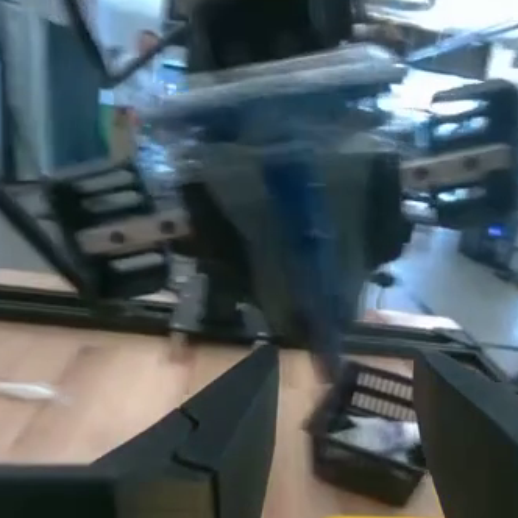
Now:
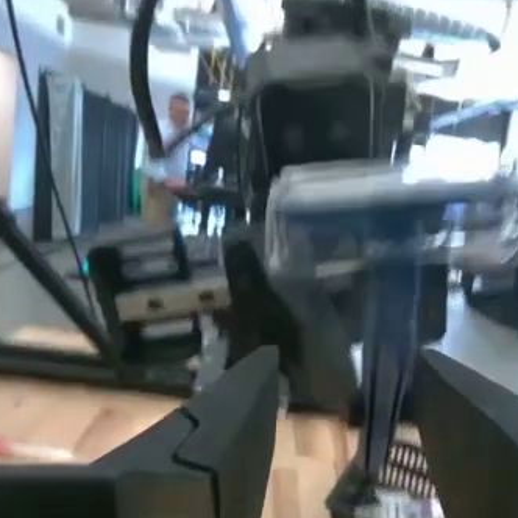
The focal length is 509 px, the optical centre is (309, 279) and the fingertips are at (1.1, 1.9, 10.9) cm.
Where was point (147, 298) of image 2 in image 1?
[110, 231]
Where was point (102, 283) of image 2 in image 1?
[63, 218]
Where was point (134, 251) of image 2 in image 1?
[94, 185]
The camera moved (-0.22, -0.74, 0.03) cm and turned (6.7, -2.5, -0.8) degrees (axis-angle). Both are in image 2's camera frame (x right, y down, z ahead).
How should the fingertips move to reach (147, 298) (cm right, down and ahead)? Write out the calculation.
Same point in image 1: (110, 231)
Lens distortion: too large to triangulate
Estimated depth ≈ 19.2 cm
Right of the camera = (x - centre x) × depth / focal length = (147 - 309) × 19.2 / 509 = -6.1 cm
Down from the camera = (y - centre y) × depth / focal length = (298 - 279) × 19.2 / 509 = 0.7 cm
Offset = (right, down, depth) - fingertips = (-6.1, 0.7, 19.2) - (1.1, 1.9, 10.9) = (-7.2, -1.2, 8.3) cm
If I closed now, would that point be between the fingertips? no
